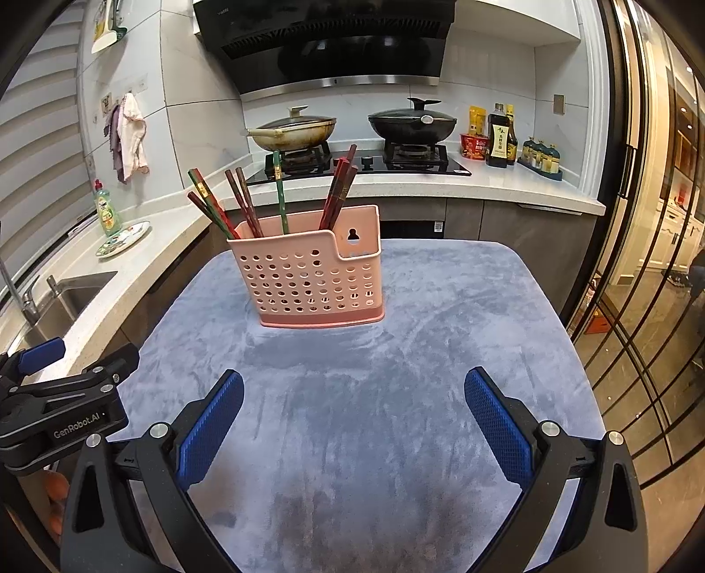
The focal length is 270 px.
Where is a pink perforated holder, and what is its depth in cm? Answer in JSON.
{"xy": [309, 277], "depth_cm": 32.7}
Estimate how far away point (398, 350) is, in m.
0.332
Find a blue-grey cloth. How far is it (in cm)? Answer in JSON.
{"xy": [353, 458], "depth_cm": 23.1}
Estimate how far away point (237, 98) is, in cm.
94.0
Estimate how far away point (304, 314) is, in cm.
36.9
